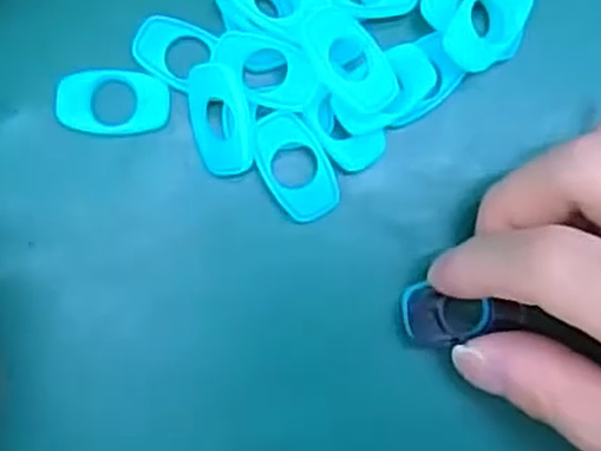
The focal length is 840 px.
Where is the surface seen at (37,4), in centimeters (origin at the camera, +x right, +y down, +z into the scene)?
(-7.9, -6.6, 24.2)

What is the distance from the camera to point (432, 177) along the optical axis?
24.7cm

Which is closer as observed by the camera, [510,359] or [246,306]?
[510,359]

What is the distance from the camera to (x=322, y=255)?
24.6cm

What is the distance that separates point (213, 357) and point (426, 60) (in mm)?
107

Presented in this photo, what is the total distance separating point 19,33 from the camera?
0.242 meters

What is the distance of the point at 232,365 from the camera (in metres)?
0.249

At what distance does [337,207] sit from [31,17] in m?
0.108

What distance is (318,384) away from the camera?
0.249 metres

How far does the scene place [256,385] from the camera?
0.819 feet

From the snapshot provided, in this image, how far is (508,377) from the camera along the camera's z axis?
0.736 ft

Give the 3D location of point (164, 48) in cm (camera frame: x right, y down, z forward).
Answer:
(-4.0, -5.2, 24.2)

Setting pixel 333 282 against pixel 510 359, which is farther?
pixel 333 282

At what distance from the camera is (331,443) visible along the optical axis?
0.248 meters

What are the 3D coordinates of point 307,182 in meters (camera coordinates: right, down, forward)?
(0.002, -0.013, 0.241)

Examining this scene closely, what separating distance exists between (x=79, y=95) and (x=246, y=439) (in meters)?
0.112

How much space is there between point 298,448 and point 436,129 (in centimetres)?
10.1

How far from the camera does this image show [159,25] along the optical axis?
241 millimetres

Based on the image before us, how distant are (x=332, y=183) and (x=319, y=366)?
5.3cm

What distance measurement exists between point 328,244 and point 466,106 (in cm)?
5.9

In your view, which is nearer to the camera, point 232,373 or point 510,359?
point 510,359
